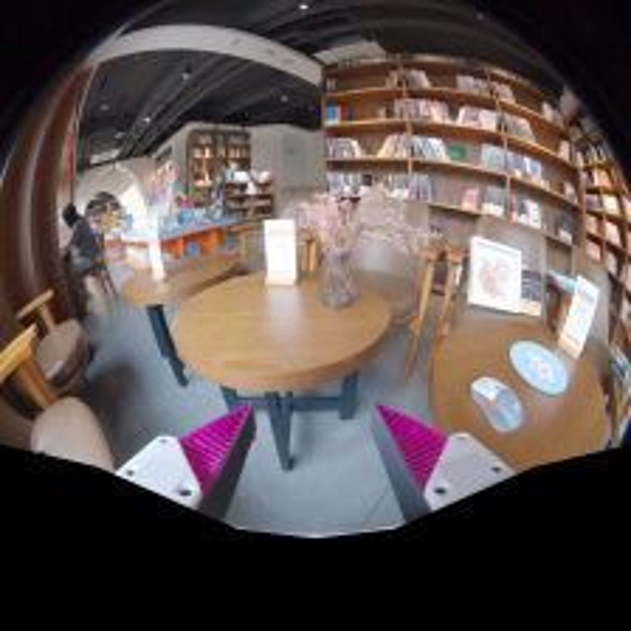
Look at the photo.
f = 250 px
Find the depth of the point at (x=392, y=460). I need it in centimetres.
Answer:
10.0 cm, roughly.
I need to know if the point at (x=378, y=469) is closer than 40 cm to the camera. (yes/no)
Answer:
no
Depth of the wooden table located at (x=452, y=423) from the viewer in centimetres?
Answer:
I'd estimate 30.2 cm.
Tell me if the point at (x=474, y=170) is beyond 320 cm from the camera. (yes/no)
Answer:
no
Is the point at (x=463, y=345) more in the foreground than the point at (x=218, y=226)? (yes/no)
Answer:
yes
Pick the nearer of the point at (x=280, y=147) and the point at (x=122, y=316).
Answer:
The point at (x=122, y=316) is closer.
